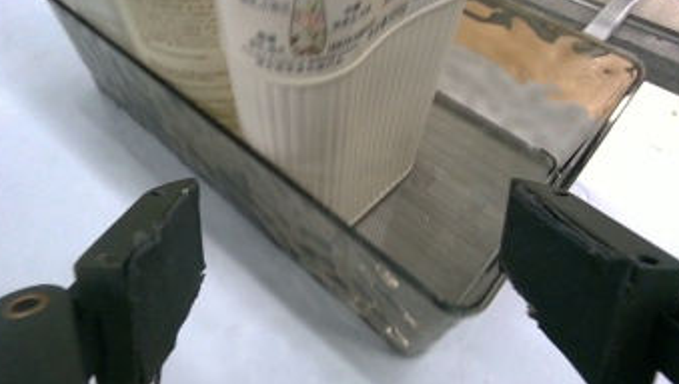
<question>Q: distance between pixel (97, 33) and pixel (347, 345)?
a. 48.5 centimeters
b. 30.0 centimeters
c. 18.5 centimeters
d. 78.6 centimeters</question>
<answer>c</answer>
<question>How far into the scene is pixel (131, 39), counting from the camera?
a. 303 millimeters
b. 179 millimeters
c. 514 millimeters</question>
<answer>b</answer>
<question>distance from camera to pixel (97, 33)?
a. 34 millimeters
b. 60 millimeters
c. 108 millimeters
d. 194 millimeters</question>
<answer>d</answer>
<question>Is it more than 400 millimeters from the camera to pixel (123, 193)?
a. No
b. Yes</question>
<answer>a</answer>
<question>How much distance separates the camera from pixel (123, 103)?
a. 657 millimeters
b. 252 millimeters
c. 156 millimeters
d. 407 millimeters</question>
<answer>b</answer>
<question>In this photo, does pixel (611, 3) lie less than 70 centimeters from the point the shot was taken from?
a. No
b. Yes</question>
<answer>a</answer>
